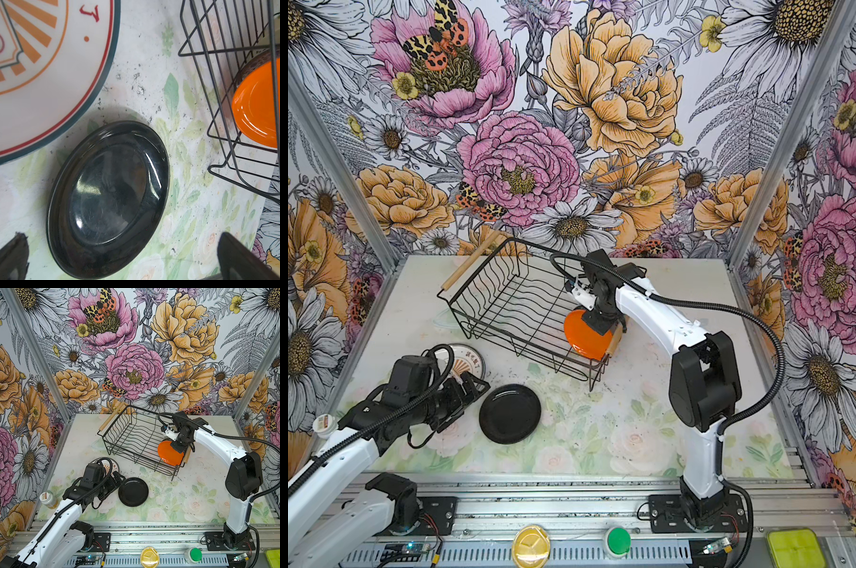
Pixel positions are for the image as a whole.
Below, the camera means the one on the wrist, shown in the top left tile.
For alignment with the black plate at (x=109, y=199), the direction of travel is left.
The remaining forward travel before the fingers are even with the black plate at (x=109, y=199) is 8.9 cm.
